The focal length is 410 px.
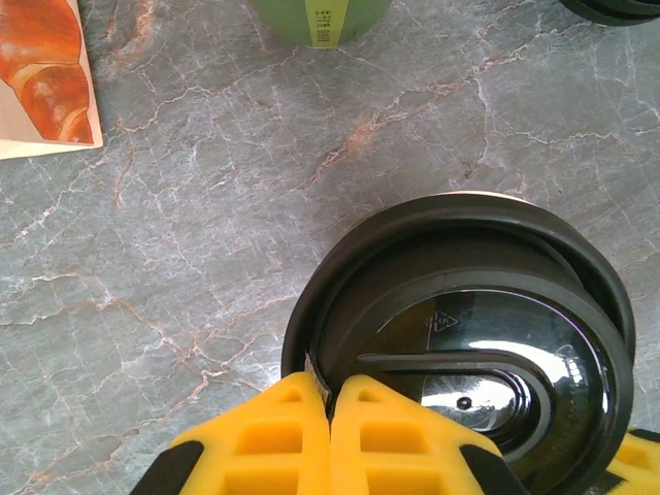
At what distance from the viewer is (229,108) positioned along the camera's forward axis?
0.195 metres

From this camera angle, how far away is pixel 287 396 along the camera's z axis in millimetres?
81

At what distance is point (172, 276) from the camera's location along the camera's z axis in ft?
0.699

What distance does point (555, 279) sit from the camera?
0.269 feet

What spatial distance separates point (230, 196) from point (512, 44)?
152mm

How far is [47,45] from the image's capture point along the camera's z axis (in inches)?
6.35

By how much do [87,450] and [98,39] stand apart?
0.736 feet

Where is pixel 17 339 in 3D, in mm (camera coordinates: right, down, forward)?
(-170, 50, 222)

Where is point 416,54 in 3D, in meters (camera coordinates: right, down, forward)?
(0.043, -0.091, 0.189)

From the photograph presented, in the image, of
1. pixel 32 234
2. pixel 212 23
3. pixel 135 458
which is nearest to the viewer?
pixel 212 23

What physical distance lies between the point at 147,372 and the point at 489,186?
0.208 m

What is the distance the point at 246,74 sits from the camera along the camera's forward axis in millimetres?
191

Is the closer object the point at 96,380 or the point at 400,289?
the point at 400,289

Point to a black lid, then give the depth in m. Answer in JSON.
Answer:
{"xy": [474, 309], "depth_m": 0.088}

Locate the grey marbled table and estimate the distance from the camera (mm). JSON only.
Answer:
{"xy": [156, 205], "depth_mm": 205}

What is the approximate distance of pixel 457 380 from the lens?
0.096m

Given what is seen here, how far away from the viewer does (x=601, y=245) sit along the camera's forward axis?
208 millimetres

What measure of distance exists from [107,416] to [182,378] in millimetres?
51

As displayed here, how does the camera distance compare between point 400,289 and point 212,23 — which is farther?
point 212,23
